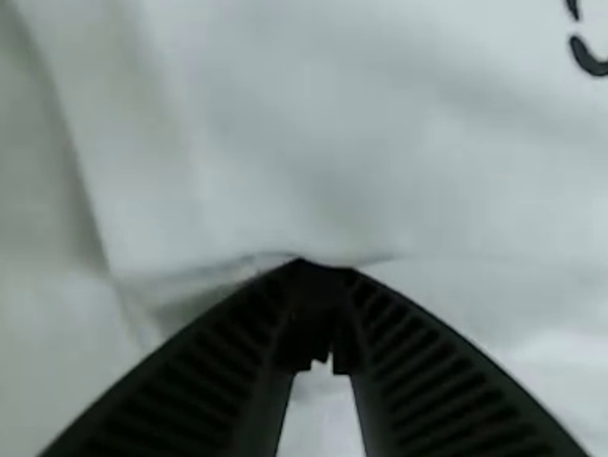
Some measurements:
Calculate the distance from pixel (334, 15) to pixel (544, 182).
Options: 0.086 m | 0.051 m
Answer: 0.051 m
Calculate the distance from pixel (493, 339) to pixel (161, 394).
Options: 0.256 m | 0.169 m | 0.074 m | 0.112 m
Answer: 0.074 m
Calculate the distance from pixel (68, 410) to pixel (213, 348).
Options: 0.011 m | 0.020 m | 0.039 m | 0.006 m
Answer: 0.039 m
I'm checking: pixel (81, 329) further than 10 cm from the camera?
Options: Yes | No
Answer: Yes
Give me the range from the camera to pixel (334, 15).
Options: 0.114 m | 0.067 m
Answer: 0.114 m
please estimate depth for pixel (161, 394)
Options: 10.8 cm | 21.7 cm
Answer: 10.8 cm
